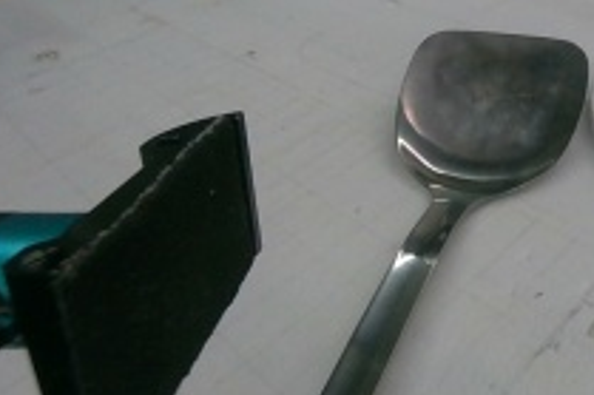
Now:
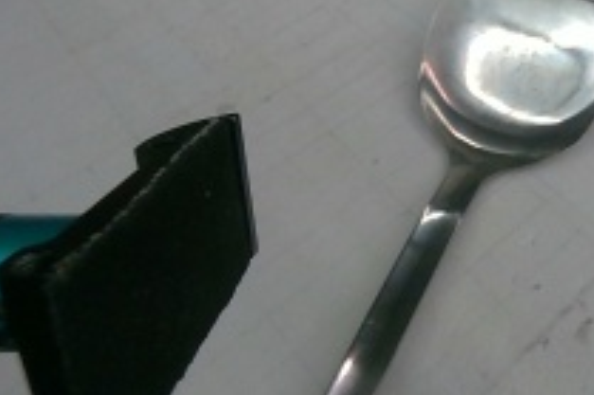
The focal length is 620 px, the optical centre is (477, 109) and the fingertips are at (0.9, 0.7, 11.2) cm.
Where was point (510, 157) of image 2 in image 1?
[492, 184]
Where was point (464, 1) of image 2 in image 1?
[430, 60]
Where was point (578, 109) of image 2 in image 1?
[553, 131]
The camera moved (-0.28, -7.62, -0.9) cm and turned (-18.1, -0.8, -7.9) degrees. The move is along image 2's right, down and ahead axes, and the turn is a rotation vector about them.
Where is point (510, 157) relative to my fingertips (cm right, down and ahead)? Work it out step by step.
Same point in image 1: (492, 184)
Lens distortion: small
With the camera's turn undone = (492, 184) rotated by (18.1, 0.8, 7.9) degrees = (504, -11)
Shift in y = -11 - 157 = -168 px
Pixels from centre = -11 - 109 = -120 px
Depth = (focal length * move down - pixels from centre * move ahead) / shift = (620 * (-7.62) - (-120) * (-0.9)) / (-168) = (-4724.4 - 108) / (-168) = -4832.4 / (-168) = 28.8 cm
Right of the camera = (x - centre x) * depth / focal length = (510 - 477) * 28.8 / 620 = 1.5 cm
Down from the camera = (y - centre y) * depth / focal length = (157 - 109) * 28.8 / 620 = 2.2 cm
From the fingertips = (right, down, depth) - fingertips = (1.5, 2.2, 28.8) - (0.9, 0.7, 11.2) = (0.6, 1.5, 17.6) cm
Is that point where the fingertips would close? no
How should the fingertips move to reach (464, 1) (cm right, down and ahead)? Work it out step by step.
Same point in image 1: (430, 60)
Lens distortion: small
With the camera's turn undone = (430, 60) rotated by (18.1, 0.8, 7.9) degrees = (457, -155)
Shift in y = -155 - 1 = -156 px
Pixels from centre = -155 - 109 = -264 px
Depth = (focal length * move down - pixels from centre * move ahead) / shift = (620 * (-7.62) - (-264) * (-0.9)) / (-156) = (-4724.4 - 237.6) / (-156) = -4962 / (-156) = 31.8 cm
Right of the camera = (x - centre x) * depth / focal length = (464 - 477) * 31.8 / 620 = -0.7 cm
Down from the camera = (y - centre y) * depth / focal length = (1 - 109) * 31.8 / 620 = -5.5 cm
From the fingertips = (right, down, depth) - fingertips = (-0.7, -5.5, 31.8) - (0.9, 0.7, 11.2) = (-1.6, -6.2, 20.6) cm
Is that point where the fingertips would close? no
